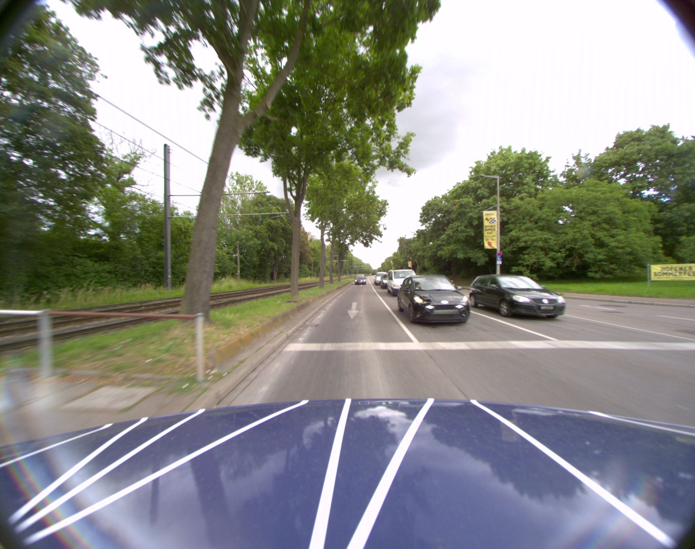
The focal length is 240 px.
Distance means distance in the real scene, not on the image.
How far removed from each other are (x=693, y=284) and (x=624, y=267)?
4.22 metres

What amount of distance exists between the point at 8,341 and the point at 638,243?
1289 inches

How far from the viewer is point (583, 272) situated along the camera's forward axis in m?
24.8

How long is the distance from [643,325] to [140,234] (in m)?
27.6

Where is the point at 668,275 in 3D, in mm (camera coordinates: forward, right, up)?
(15445, 20218, 132)

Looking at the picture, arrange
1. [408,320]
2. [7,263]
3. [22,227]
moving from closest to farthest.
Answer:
[408,320]
[22,227]
[7,263]

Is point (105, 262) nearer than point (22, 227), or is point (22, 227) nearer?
point (22, 227)

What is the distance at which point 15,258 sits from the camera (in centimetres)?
1174

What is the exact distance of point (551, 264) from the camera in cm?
2101

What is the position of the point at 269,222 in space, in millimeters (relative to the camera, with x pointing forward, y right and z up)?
(34223, -11108, 7701)

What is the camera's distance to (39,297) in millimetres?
12960

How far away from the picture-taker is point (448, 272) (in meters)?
42.9

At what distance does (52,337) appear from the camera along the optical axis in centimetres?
703

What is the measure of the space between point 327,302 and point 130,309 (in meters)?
9.61

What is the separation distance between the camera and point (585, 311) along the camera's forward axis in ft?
33.6

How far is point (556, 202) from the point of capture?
2153 centimetres

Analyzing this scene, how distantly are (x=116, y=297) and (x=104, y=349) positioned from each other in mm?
12331

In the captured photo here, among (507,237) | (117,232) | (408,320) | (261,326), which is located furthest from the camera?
(507,237)

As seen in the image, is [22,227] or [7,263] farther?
[7,263]

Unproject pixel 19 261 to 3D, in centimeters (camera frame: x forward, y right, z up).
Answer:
(1177, -1588, 78)

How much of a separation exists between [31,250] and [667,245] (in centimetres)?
4616

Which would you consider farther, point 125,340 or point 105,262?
point 105,262

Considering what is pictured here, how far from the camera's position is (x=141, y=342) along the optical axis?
4.59 m
